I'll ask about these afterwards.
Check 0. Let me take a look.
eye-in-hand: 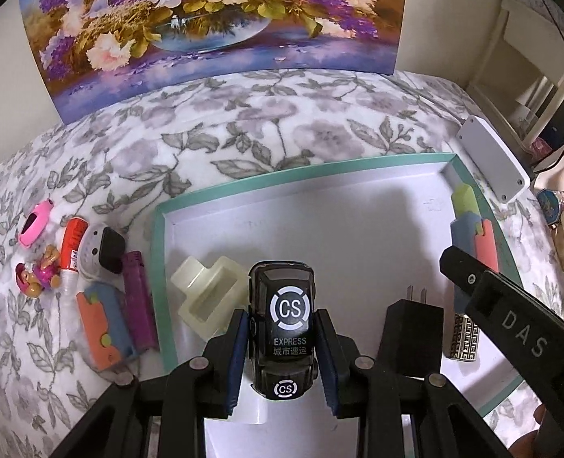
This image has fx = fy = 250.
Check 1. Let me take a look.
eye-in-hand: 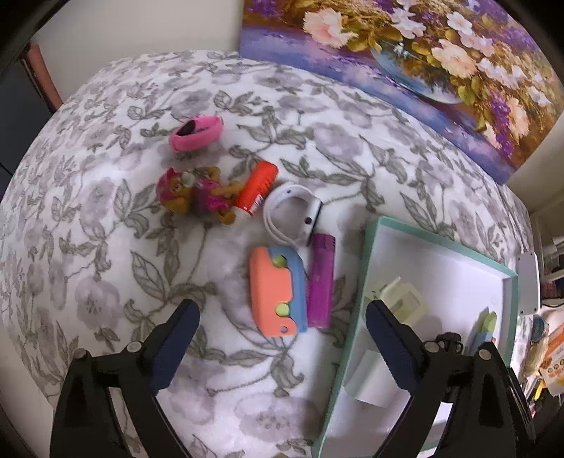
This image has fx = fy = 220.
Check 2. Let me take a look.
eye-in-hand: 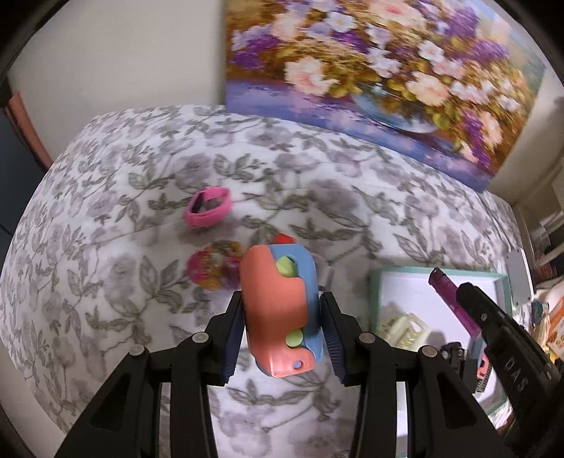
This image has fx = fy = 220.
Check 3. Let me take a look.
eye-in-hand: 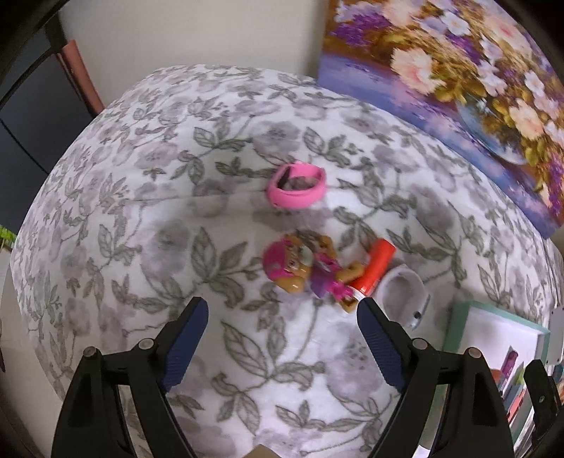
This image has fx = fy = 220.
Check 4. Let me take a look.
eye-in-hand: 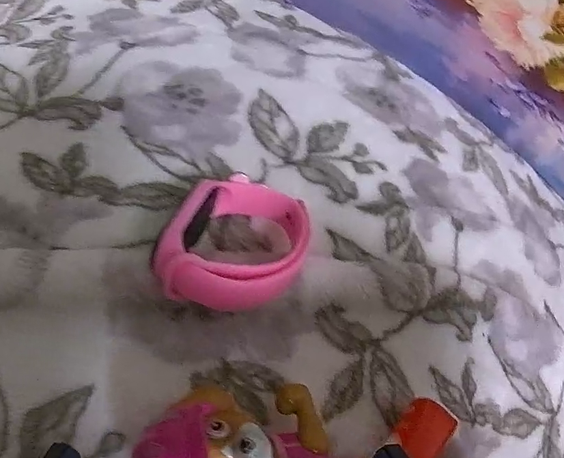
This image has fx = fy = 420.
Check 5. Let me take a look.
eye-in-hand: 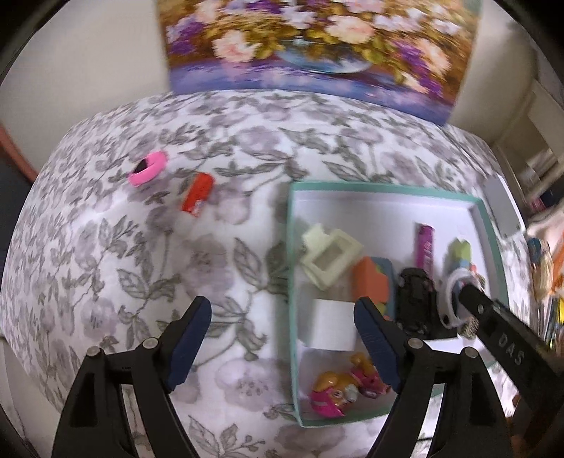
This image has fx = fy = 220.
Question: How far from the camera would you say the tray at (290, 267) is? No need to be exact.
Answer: 18 centimeters

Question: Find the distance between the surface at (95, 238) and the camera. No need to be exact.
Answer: 22 centimeters

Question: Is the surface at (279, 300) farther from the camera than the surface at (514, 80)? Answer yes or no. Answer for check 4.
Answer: no

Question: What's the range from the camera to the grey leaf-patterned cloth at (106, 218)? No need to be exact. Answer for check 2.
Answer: 25 centimeters

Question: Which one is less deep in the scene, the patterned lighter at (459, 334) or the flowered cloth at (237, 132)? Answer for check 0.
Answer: the patterned lighter

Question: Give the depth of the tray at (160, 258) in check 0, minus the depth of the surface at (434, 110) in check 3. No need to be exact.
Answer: -6 centimeters

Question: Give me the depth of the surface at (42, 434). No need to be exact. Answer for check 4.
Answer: 11 centimeters

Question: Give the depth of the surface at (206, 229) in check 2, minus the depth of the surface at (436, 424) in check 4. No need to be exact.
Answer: 12 centimeters

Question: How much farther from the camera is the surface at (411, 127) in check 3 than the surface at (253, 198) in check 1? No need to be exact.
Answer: 8 centimeters

